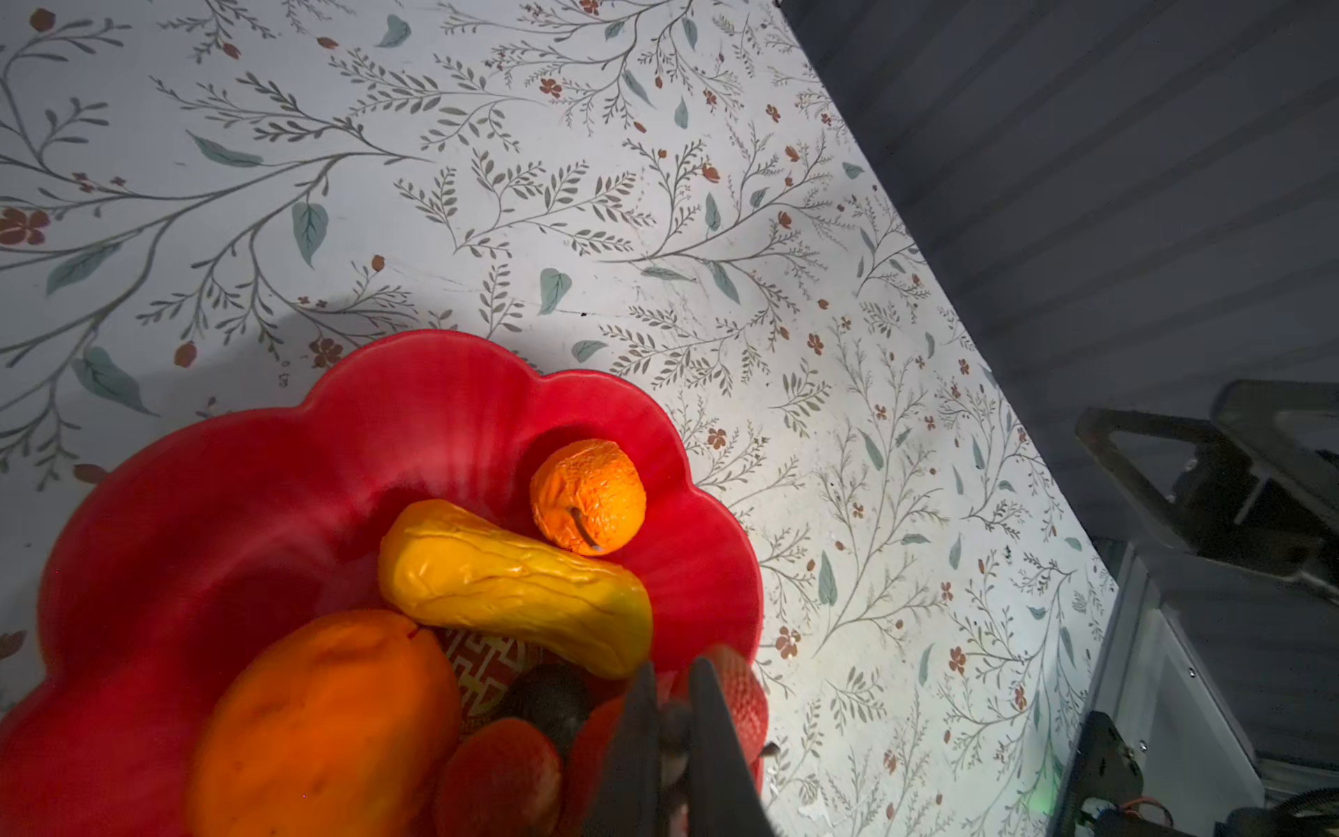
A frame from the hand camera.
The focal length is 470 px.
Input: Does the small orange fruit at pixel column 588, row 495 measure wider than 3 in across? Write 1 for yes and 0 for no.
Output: 0
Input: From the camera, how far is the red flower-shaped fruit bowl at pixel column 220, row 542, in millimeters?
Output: 160 mm
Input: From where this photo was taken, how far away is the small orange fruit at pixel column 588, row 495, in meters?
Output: 0.203 m
